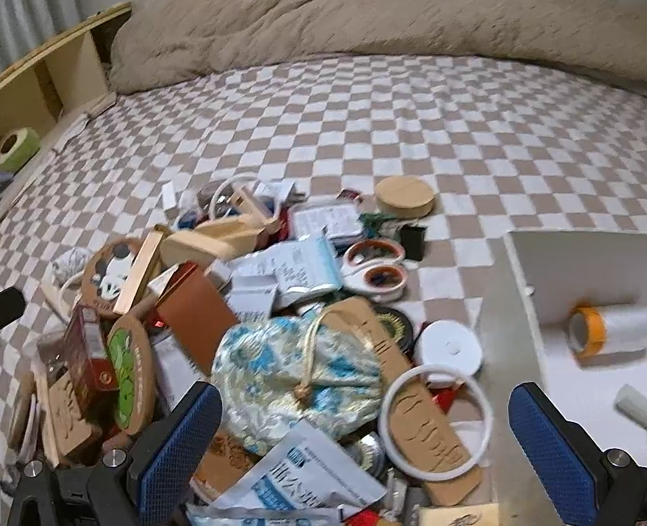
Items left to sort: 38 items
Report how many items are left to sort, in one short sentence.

There are 38 items left to sort.

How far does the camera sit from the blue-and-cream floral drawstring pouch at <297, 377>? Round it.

about 18 cm

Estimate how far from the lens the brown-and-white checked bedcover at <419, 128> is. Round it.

about 47 cm

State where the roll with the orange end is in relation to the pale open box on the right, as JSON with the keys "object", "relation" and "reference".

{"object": "roll with the orange end", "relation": "in", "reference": "pale open box"}

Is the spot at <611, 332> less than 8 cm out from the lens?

no

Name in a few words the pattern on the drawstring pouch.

Blue floral print

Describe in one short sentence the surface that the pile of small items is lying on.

The pile is lying on a bed with a checked cover.

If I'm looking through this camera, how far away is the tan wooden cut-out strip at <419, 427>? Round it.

about 19 cm

